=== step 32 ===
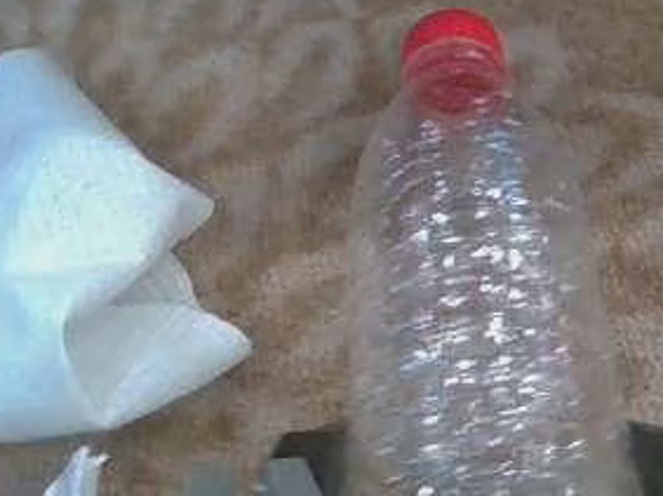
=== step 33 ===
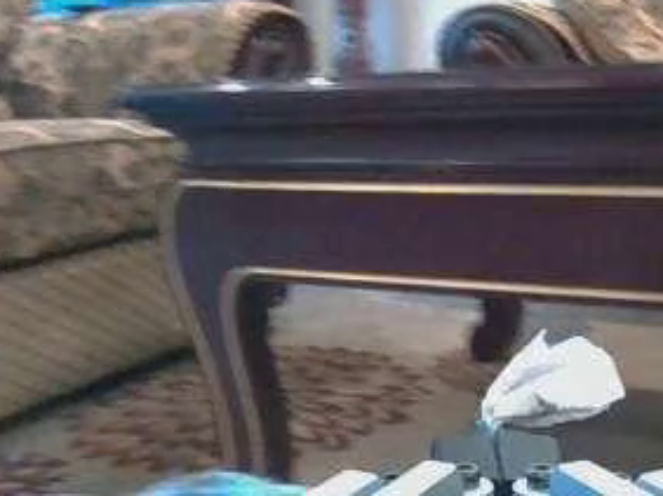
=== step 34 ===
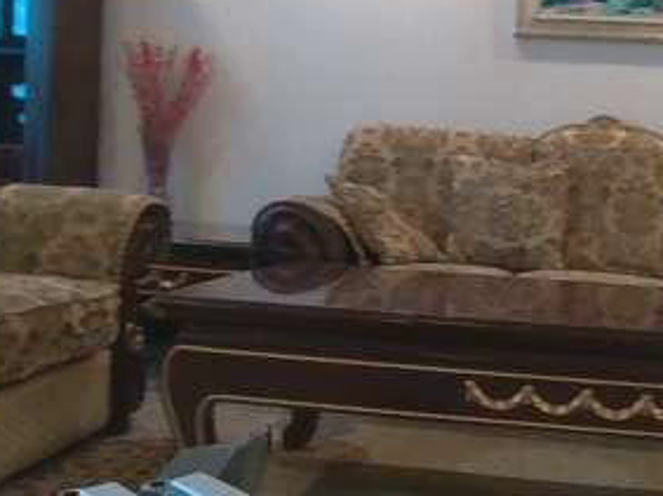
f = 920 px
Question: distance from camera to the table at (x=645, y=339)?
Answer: 163.3 cm

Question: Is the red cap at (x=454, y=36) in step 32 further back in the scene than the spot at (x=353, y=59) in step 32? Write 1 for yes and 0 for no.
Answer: 0

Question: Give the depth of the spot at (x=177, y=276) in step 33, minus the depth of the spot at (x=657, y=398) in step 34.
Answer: -59.9 cm

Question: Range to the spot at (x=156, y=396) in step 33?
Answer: 158.9 cm

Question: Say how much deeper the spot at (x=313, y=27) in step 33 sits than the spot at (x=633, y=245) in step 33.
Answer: 257.9 cm

